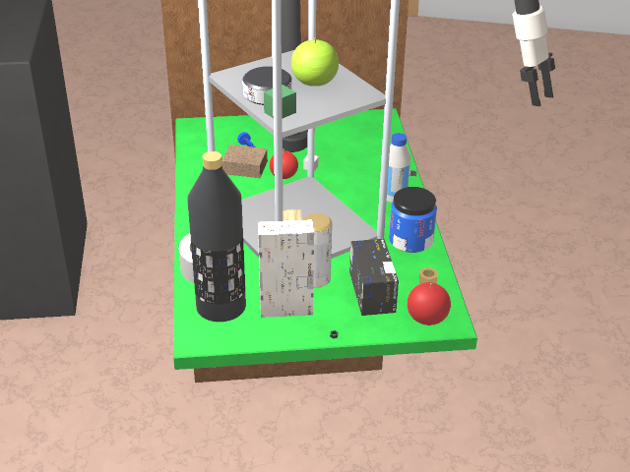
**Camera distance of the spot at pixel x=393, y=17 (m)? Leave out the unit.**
1.61

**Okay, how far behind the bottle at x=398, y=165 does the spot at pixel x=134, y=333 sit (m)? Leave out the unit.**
0.99

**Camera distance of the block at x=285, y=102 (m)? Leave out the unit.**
1.63

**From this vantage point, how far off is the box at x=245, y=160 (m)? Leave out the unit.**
2.05

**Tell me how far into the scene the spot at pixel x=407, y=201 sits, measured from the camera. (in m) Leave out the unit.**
1.82

